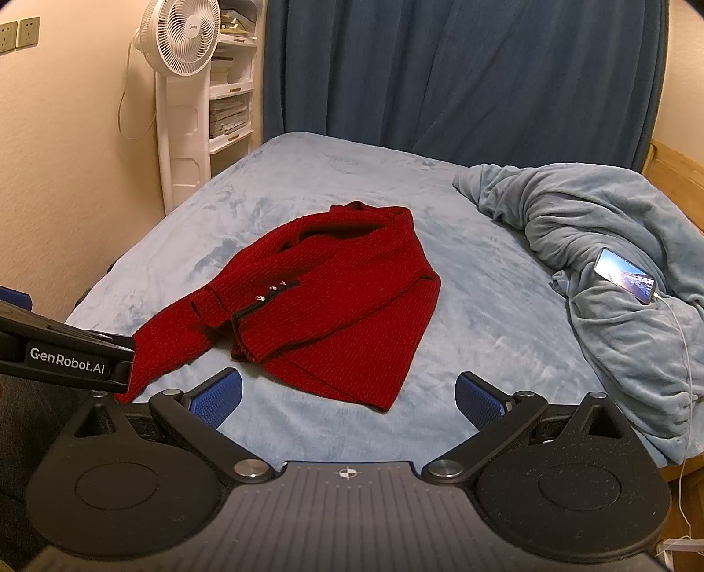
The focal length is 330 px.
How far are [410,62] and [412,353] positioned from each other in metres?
1.424

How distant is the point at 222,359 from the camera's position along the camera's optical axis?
0.424m

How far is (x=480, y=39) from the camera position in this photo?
106.0cm

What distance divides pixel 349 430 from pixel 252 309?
196 mm

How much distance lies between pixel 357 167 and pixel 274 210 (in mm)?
534

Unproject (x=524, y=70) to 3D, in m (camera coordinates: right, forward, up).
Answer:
(0.810, 1.109, 1.126)

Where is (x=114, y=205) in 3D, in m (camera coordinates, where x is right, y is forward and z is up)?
(-0.897, 0.926, 0.368)

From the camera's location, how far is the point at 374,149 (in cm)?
141.4

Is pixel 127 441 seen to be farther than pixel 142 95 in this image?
No

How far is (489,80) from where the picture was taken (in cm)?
118.3

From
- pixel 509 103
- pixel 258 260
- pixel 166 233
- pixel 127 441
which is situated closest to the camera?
pixel 127 441

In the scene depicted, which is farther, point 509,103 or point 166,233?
point 509,103

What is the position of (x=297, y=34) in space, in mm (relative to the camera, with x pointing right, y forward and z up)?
(-277, 1141, 1289)

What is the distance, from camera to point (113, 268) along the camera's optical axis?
1.766ft

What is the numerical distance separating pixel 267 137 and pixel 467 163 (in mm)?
1031

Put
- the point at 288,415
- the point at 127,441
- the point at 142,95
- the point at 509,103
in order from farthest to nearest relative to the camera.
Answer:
the point at 509,103 → the point at 142,95 → the point at 288,415 → the point at 127,441

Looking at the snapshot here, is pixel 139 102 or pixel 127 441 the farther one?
pixel 139 102

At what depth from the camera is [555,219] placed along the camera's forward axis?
0.739 meters

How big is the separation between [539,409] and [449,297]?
576mm

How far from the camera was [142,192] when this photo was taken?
42.57 inches

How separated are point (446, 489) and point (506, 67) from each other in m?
1.726

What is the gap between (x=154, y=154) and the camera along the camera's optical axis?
1070 millimetres

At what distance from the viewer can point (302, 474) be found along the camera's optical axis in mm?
57
